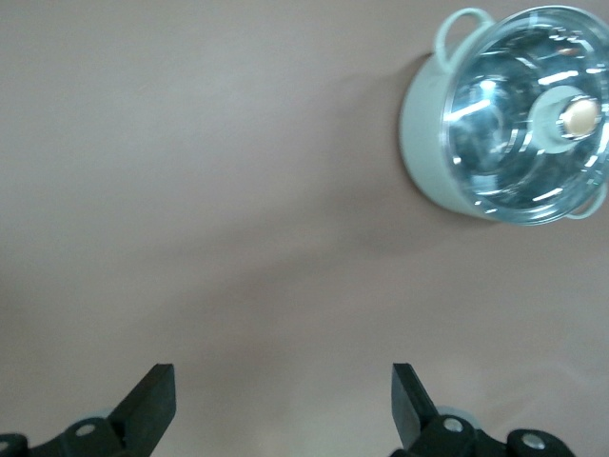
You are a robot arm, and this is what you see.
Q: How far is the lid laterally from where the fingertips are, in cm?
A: Right: 25.9 cm
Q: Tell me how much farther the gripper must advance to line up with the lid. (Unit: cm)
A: 26.8 cm
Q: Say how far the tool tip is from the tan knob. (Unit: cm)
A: 38.8 cm
